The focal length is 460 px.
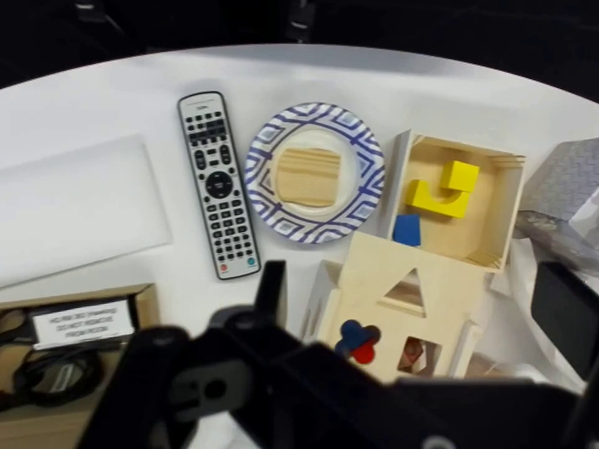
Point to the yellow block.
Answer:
(460, 176)

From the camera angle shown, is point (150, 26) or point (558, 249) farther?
point (150, 26)

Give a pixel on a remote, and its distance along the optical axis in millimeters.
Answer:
[219, 188], 502 millimeters

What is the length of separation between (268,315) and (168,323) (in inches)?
17.57

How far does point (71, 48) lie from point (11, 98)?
84.5 cm

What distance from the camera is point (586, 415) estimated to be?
0.074 metres

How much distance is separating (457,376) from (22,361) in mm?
471

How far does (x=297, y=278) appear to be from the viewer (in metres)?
0.535

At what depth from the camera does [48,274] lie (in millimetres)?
528

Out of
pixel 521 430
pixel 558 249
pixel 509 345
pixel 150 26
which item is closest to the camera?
pixel 521 430

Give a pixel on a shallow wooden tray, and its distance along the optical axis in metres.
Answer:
(512, 214), 0.473 metres

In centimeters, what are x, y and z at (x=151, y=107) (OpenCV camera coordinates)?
(-16.3, -12.9, 51.6)

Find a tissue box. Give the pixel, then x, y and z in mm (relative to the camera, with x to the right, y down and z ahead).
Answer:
(593,181), at (276, -40, 417)

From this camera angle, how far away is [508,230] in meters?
0.475

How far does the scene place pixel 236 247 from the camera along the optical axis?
509 millimetres

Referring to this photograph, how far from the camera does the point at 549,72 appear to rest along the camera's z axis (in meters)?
1.315

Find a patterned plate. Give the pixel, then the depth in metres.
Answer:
(316, 233), 0.498 metres

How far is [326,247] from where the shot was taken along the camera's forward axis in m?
0.532

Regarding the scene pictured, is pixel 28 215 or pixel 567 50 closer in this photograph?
pixel 28 215

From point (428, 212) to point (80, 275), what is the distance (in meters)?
0.403

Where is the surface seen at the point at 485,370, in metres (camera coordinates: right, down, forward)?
(0.204, 0.160, 0.492)

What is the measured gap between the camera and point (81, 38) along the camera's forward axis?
1235 millimetres
